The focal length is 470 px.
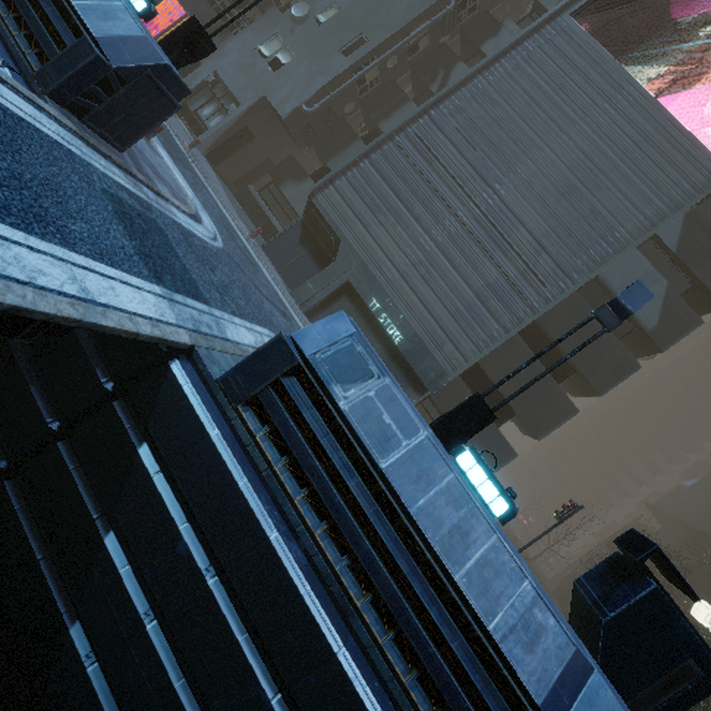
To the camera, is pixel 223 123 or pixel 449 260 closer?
pixel 449 260

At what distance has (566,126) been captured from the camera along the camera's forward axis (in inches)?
655

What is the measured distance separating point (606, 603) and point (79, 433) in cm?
862

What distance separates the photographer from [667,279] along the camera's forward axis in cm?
1878

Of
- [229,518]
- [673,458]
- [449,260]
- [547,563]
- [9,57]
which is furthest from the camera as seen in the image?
[673,458]

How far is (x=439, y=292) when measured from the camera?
55.8ft

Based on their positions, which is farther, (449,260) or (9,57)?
(449,260)

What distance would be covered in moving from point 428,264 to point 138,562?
13588 mm

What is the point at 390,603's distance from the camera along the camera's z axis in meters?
6.12

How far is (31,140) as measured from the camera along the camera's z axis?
635cm

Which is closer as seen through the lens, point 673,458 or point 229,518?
point 229,518

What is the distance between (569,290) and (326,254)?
30.5ft

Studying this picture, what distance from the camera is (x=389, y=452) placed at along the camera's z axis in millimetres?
6493

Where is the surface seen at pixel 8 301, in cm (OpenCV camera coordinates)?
(-289, -47, 399)

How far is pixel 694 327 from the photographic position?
1800 centimetres

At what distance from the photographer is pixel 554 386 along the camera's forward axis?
18.8 meters

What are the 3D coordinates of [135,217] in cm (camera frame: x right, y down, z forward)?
(-381, -244, 812)

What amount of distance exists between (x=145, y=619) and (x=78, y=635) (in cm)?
96

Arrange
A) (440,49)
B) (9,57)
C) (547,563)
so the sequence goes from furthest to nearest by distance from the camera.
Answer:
(547,563) > (440,49) > (9,57)

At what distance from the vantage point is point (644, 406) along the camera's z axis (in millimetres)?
73826

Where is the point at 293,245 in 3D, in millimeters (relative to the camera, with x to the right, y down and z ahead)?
(-2505, -4621, 19135)

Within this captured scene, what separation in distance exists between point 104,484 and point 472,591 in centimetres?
495

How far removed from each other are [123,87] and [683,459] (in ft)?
284
